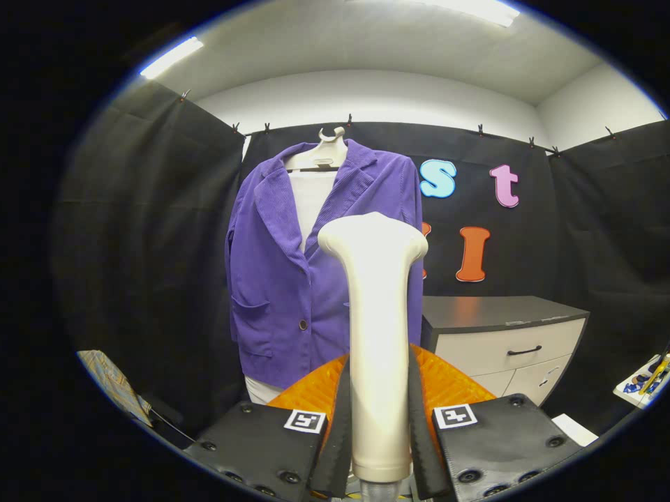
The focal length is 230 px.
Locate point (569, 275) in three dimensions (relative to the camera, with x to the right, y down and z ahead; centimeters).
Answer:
(134.8, 14.9, 79.5)

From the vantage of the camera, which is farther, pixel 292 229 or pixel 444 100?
pixel 444 100

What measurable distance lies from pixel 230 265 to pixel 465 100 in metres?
2.022

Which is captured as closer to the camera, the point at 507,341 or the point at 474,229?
the point at 507,341

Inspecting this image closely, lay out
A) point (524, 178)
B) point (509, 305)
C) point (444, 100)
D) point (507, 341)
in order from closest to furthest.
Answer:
point (507, 341)
point (509, 305)
point (524, 178)
point (444, 100)

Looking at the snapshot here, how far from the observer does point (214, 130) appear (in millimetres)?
1060

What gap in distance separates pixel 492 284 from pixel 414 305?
0.851 meters

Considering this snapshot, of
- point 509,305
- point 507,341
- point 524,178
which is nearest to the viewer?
point 507,341

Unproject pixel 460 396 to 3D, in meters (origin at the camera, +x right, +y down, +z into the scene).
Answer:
(0.049, 0.071, 0.067)

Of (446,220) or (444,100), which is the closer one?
(446,220)

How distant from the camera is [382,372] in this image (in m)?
0.098

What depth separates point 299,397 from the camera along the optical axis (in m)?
0.082

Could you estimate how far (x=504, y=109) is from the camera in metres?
1.161

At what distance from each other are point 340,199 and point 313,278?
0.639 feet

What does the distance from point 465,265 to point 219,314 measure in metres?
1.371

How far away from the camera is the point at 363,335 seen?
0.119m

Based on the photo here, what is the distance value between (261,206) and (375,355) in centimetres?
45.7

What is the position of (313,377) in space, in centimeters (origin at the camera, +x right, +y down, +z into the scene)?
(-1.5, 7.4, 10.2)

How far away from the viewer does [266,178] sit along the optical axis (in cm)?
50.3

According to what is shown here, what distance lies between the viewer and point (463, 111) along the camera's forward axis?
1.216 meters

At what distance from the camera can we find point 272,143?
4.489 feet

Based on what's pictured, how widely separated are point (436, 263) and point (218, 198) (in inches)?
50.95

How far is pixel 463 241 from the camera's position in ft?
3.407
